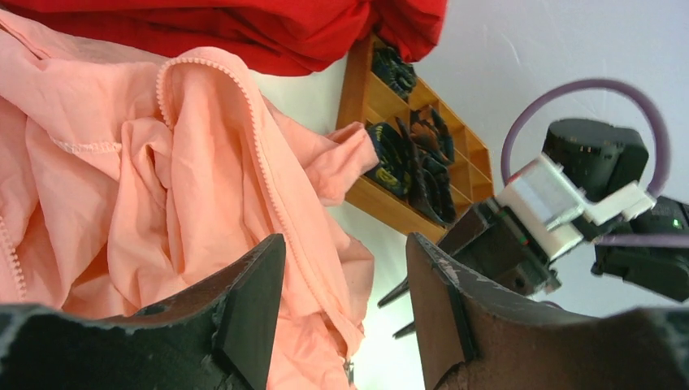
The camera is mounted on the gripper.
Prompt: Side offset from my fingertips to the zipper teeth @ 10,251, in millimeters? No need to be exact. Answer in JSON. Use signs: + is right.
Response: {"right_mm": -163}

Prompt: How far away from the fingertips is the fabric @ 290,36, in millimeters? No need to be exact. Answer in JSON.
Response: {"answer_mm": 250}

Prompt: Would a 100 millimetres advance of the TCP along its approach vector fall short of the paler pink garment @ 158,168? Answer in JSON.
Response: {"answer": false}

